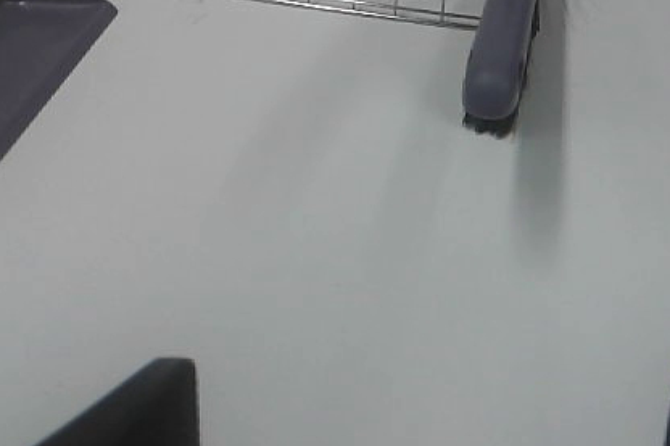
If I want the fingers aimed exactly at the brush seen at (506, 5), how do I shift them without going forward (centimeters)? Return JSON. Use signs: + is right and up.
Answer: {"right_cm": 5.1, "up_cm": 1.2}
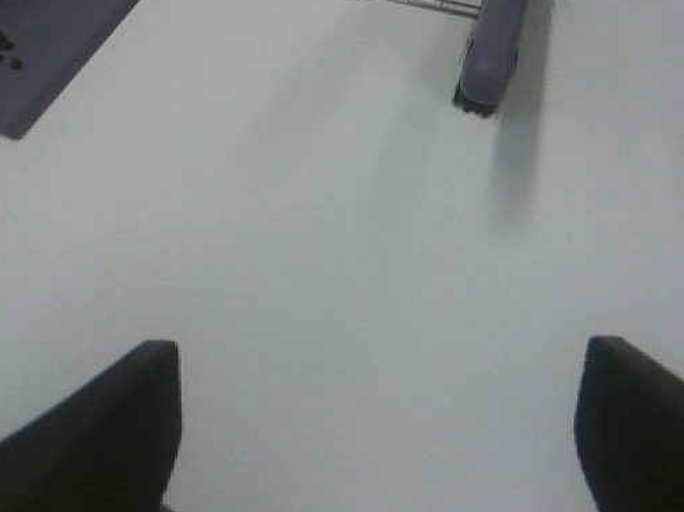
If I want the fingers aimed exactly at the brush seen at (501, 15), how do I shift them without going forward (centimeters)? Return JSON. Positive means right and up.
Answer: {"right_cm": 8.4, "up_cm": 3.2}
